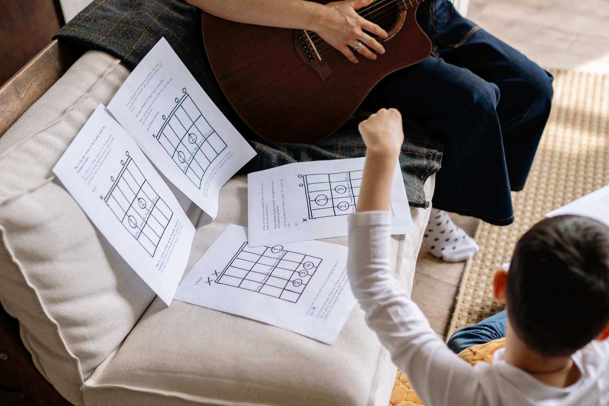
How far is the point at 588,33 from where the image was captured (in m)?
2.53

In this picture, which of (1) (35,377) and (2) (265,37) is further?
(2) (265,37)

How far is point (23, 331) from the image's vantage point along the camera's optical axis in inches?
38.3

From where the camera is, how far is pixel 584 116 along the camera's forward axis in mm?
2123

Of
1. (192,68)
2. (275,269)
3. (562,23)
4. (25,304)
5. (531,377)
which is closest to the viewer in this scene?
(531,377)

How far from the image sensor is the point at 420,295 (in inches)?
63.4

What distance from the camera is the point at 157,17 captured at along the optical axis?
132cm

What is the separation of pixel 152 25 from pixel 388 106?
57 centimetres

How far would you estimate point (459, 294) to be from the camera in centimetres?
159

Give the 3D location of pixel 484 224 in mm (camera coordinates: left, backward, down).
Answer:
(-523, -1793, 62)

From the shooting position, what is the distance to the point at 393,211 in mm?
1209

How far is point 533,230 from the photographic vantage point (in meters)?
0.73

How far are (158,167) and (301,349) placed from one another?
449 millimetres

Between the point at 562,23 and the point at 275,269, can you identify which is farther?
the point at 562,23

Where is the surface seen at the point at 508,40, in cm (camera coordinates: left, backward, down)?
(-84, -252, -67)

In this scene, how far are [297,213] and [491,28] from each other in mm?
1757

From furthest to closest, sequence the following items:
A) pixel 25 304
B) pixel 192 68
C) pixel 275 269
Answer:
pixel 192 68
pixel 275 269
pixel 25 304

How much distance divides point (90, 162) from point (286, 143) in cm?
54

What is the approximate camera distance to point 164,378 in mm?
974

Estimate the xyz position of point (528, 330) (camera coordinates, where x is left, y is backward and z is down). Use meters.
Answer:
(-0.26, -0.73, 0.15)

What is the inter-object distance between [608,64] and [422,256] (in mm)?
1273

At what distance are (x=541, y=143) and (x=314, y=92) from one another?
0.99 metres

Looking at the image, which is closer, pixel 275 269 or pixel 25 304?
pixel 25 304
